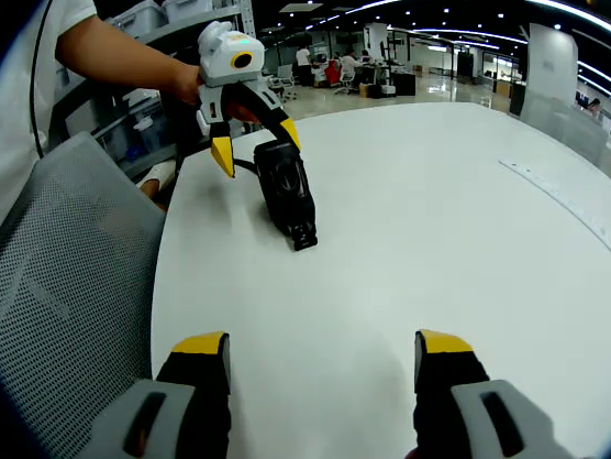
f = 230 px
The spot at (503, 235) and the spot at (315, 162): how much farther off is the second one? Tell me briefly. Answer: Just about 17.8 cm.
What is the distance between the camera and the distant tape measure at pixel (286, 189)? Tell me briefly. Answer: Estimated at 22.0 cm.
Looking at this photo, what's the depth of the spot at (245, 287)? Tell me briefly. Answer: It's roughly 20.2 cm from the lens.
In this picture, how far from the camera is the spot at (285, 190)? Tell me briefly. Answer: Roughly 22.0 cm from the viewpoint.
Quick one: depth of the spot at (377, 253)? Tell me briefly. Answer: 20.8 cm from the camera.
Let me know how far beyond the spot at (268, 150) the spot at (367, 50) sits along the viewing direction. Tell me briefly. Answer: Around 420.7 cm, I think.
